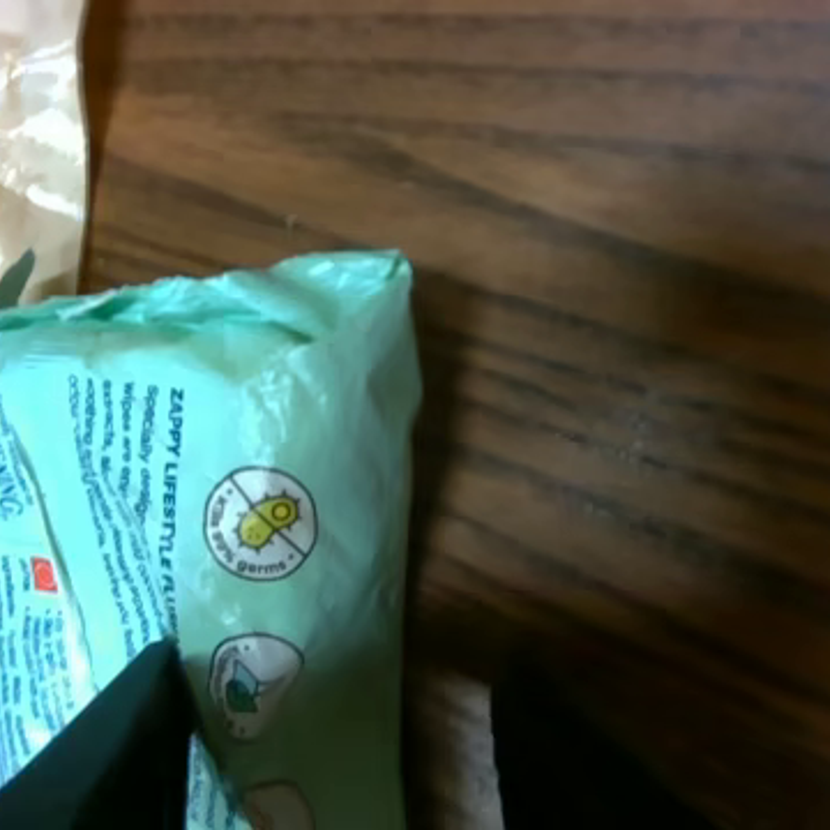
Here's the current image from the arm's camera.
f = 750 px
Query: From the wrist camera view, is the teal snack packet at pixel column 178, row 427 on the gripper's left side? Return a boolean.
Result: True
